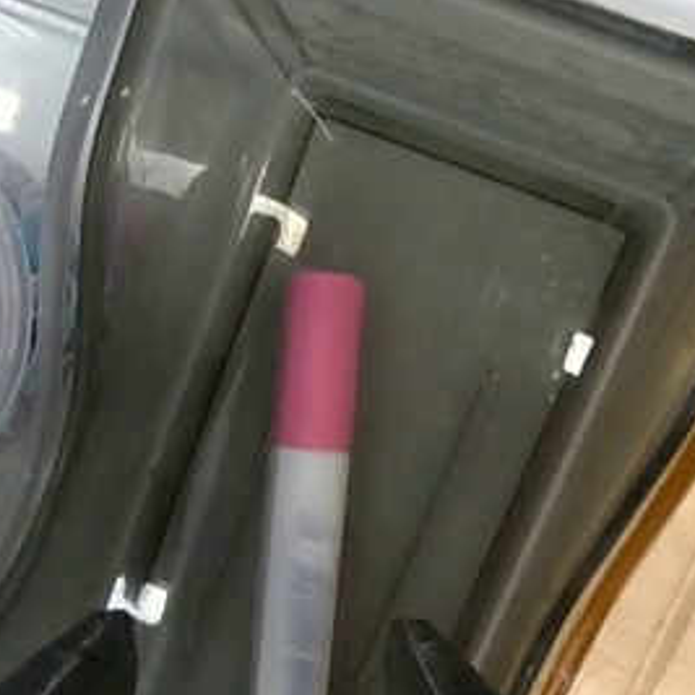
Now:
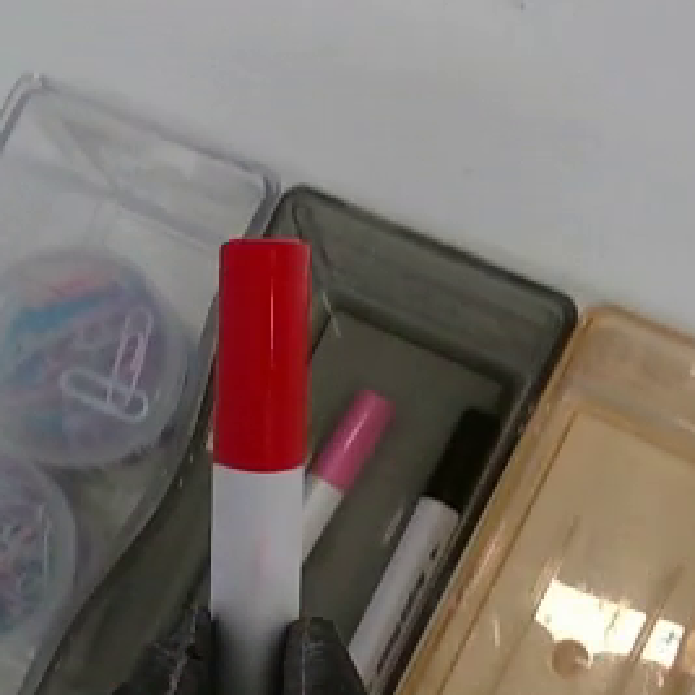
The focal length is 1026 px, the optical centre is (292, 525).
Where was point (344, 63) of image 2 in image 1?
out of view
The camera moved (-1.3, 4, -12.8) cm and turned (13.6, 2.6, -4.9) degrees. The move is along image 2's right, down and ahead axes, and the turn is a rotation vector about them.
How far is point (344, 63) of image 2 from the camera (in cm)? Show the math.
Match in image 1: out of view, so can't triangulate
Depth ~ 33.1 cm
